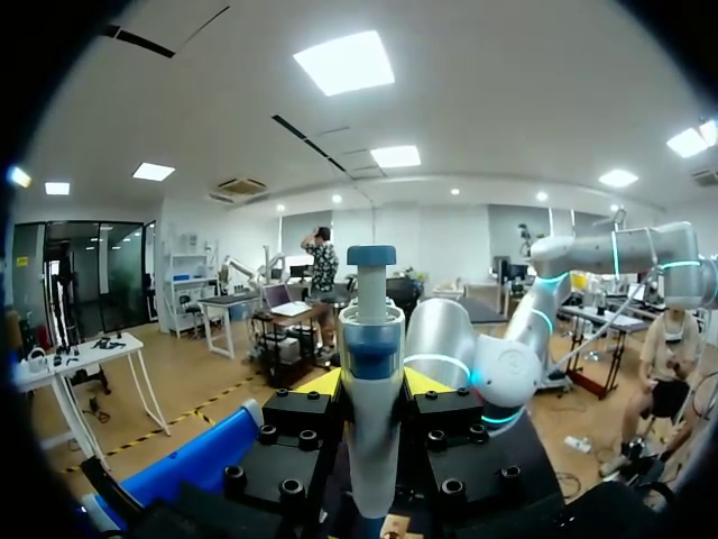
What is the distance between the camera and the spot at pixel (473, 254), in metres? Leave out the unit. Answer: 4.950
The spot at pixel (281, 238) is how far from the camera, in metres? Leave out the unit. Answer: 6.228
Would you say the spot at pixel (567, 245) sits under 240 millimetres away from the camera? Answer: no
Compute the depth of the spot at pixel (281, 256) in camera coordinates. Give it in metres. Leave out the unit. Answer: 3.447
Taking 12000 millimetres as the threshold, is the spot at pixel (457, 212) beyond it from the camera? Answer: no
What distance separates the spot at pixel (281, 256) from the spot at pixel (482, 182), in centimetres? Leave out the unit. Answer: 347.6
